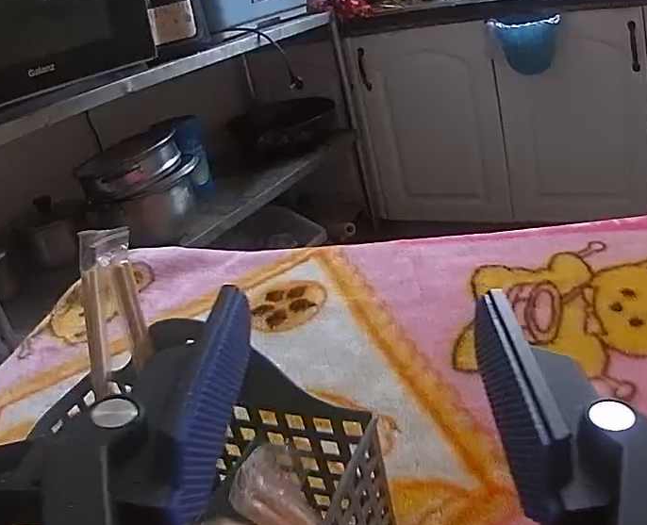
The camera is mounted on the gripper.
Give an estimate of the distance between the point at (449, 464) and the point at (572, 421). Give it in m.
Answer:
0.293 m
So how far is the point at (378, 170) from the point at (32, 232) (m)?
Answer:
1.031 m
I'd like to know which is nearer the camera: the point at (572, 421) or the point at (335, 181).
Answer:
the point at (572, 421)
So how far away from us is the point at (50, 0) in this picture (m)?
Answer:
0.770 m
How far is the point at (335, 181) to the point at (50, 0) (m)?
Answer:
1.116 m
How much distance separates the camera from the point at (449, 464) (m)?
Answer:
0.350 m
